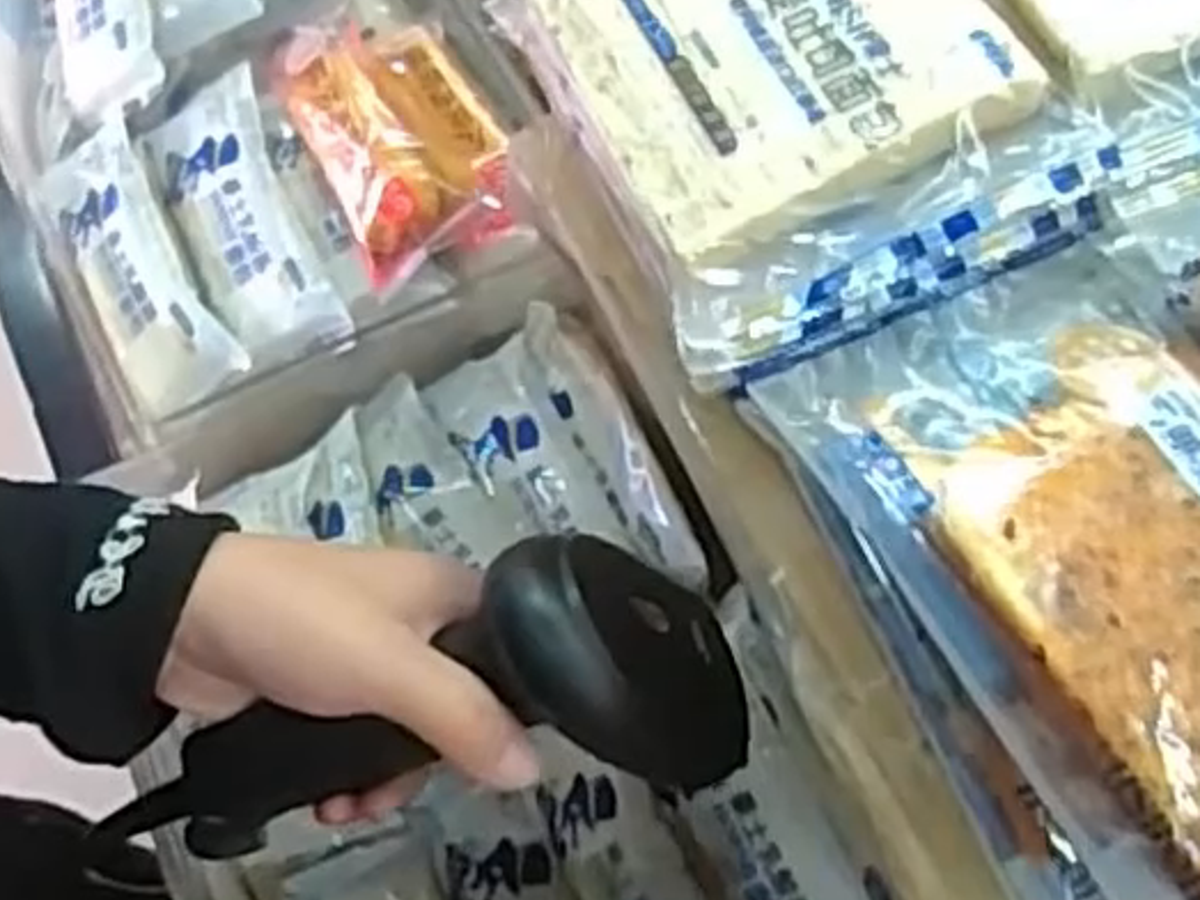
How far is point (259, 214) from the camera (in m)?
0.507
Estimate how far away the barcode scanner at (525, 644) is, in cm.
38.6
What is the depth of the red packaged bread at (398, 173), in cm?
51.3
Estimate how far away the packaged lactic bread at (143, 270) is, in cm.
51.6
